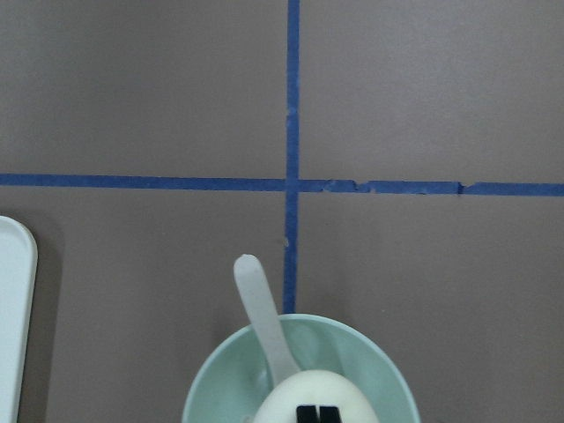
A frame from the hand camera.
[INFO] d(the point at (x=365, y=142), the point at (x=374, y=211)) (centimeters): 6
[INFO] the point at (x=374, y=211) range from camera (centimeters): 31
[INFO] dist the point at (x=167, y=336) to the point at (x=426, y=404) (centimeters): 19
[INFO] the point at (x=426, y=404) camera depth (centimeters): 28
